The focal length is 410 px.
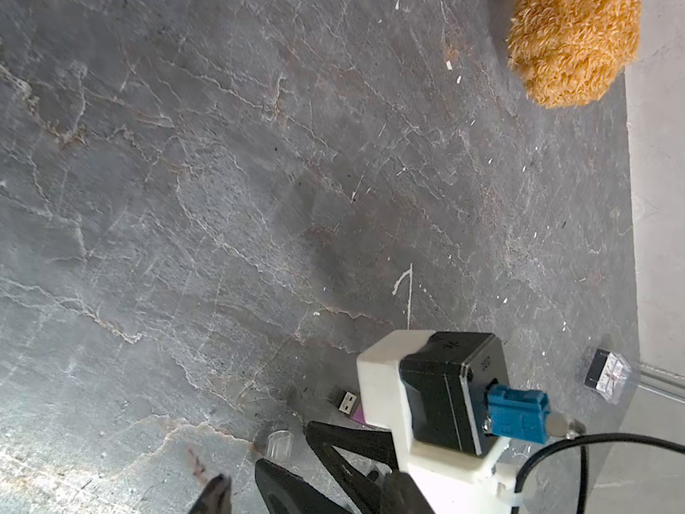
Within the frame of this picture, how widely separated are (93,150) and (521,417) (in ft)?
0.561

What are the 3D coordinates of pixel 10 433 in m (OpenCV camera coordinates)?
(-0.127, 0.063, 0.145)

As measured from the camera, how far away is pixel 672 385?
885mm

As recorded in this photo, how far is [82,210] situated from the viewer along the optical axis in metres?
0.149

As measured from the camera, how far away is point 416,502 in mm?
85

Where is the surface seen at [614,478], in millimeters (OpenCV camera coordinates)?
(538, 415, 856)

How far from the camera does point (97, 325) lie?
0.159 m

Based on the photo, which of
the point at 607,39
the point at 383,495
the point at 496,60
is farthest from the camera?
the point at 496,60

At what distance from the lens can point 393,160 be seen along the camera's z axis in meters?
0.262

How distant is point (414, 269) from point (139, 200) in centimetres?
19.1

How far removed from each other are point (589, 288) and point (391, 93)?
1.452 feet

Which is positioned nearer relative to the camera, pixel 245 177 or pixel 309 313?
pixel 245 177

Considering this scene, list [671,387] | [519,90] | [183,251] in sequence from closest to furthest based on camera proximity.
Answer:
1. [183,251]
2. [519,90]
3. [671,387]

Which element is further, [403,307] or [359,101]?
[403,307]

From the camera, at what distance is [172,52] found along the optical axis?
162 millimetres

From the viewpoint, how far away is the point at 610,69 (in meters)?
0.263

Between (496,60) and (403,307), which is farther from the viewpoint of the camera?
(496,60)

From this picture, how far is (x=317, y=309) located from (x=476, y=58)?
20.0cm

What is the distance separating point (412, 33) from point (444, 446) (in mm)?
216

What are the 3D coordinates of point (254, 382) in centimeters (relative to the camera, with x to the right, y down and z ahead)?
(-4.9, 6.4, 21.8)

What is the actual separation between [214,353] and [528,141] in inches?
12.42

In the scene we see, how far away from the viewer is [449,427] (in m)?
0.135

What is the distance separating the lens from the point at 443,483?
13.8 centimetres
